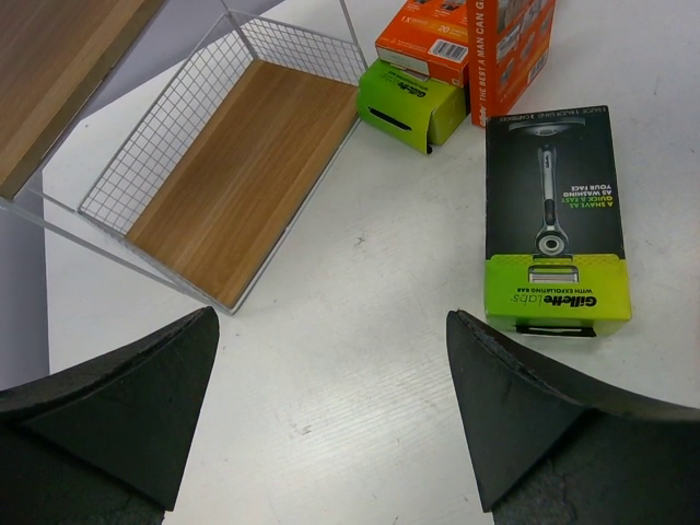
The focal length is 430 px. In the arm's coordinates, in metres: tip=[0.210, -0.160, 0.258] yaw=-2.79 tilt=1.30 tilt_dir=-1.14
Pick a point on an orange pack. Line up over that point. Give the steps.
Orange pack: pixel (423, 41)
Going straight down, the gripper lands at: (426, 397)
Gap right in the image ≈ 0.029 m
Gap up in the image ≈ 0.310 m
Image right, in the arm's axes = (cos(yaw), sin(yaw)) = (cos(-2.79), sin(-2.79)) = (-0.939, -0.344)
Image up, in the arm's axes = (-sin(yaw), cos(yaw)) = (0.344, -0.939)
Move = gap right × image right + gap up × image up = 0.029 × (-0.939, -0.344) + 0.310 × (0.344, -0.939) = (0.079, -0.301) m
Target = tip + move = (0.210, -0.160) + (0.079, -0.301) = (0.289, -0.461) m
Length of the move = √(0.079² + (-0.301)²) = 0.311 m
Lined up to begin with (within 0.02 m)? 0.311 ≥ 0.02, so no
